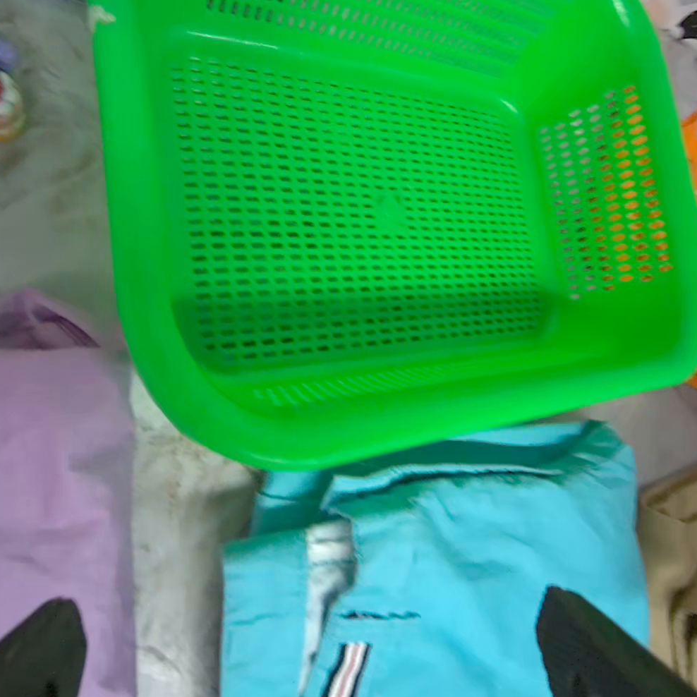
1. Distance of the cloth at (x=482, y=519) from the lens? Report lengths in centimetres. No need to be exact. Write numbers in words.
twenty-seven centimetres
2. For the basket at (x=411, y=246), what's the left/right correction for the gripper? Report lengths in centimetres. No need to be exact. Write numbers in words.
right by seven centimetres
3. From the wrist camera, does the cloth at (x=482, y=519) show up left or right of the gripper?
right
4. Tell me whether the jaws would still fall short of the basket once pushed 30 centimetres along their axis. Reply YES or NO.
NO
